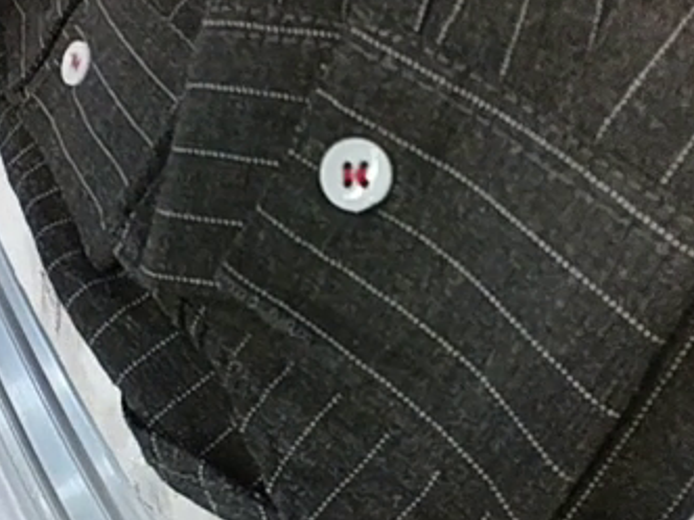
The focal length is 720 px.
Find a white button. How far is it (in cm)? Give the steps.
Position in the image: (356, 166)
Edge pixels: (356, 138), (356, 211)
Apparent size = 211 − 138 = 73 px
True size ≈ 1.1 cm
Depth = focal length × true size / apparent size = 720 × 1.1 / 73 = 10.8 cm
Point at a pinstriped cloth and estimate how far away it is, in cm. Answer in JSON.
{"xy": [644, 34], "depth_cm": 8.3}
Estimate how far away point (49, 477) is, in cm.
21.7
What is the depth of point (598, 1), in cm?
8.6
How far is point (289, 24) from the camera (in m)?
0.115
